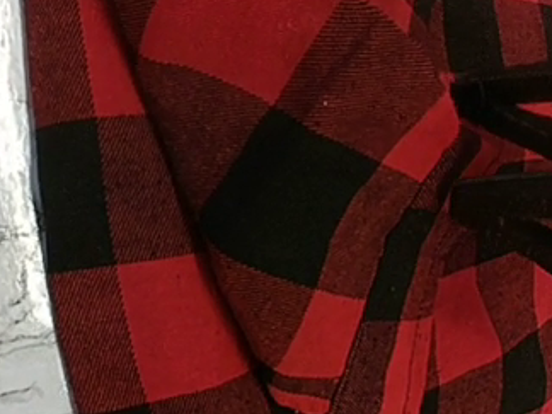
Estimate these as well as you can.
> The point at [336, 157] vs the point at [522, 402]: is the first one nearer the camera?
yes
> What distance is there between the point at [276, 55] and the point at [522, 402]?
0.202 m
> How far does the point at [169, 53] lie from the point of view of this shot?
Roughly 0.136 m from the viewpoint.
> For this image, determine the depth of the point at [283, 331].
The point at [283, 331] sits about 0.154 m away.
